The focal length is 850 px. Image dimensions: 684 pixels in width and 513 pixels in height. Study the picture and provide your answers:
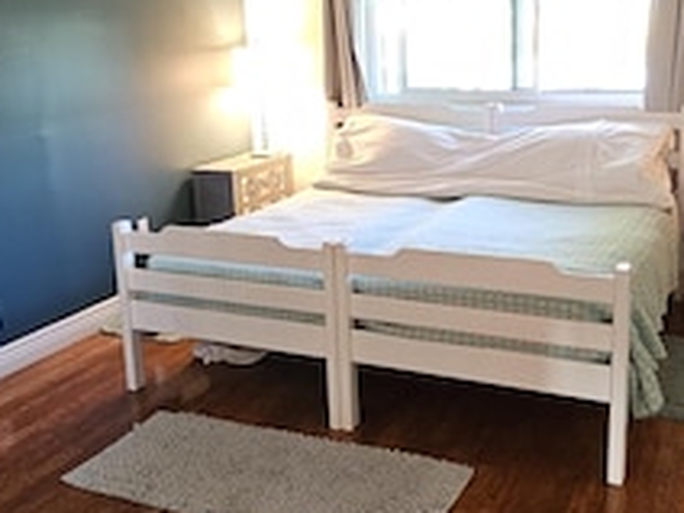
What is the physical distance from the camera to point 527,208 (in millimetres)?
3687

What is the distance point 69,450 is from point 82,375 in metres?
0.65

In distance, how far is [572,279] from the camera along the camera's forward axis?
251cm

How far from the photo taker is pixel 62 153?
383 cm

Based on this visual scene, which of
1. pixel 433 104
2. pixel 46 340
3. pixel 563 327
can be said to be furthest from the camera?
pixel 433 104

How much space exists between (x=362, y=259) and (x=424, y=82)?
7.05ft

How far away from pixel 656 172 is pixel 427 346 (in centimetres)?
157

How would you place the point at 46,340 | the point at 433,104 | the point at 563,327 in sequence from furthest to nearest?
the point at 433,104 > the point at 46,340 > the point at 563,327

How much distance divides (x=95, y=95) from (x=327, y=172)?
120 centimetres

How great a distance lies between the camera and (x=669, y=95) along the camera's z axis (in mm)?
3937

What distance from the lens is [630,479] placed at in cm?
262

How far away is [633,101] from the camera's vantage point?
4116 millimetres

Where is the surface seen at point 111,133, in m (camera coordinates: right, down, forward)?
(-1.10, -0.59, 4.07)

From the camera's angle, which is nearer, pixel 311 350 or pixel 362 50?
pixel 311 350

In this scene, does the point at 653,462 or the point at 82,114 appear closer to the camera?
the point at 653,462

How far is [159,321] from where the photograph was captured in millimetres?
3221

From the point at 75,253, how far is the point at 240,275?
4.14 ft

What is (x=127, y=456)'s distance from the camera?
2863 millimetres

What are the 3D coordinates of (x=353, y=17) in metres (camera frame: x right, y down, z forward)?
(0.07, -1.31, 4.57)

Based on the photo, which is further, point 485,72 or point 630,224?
point 485,72

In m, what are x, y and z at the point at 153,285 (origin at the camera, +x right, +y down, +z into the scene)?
(-0.70, 0.10, 3.20)

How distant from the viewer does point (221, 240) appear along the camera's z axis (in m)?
3.05

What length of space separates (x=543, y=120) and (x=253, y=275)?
1.94 meters
